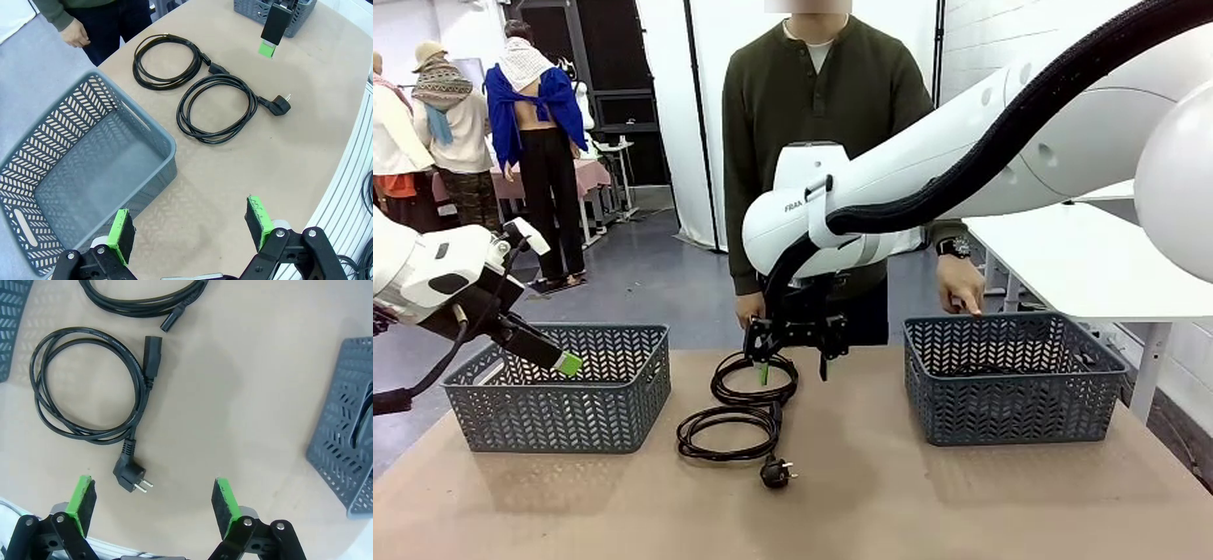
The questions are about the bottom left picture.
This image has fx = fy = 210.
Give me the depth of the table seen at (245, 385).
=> Seen from the camera, the table seen at (245, 385) lies at a depth of 24.9 cm.
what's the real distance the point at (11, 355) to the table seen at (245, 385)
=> A straight line from the point at (11, 355) to the table seen at (245, 385) would be 33.1 cm long.
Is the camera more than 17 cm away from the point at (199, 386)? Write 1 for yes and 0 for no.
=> 1
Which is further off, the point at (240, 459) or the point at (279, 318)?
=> Of the point at (240, 459) and the point at (279, 318), the camera is farther from the point at (240, 459).
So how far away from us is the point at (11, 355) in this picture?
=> In this image, the depth of the point at (11, 355) is roughly 22.1 cm.
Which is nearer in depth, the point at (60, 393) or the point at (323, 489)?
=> Of the point at (323, 489) and the point at (60, 393), the one nearer the lens is the point at (60, 393).
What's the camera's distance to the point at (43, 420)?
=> From the look of it, the point at (43, 420) is 23.7 cm from the camera.
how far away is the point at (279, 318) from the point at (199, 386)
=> The point at (279, 318) lies at a distance from the point at (199, 386) of about 13.4 cm.
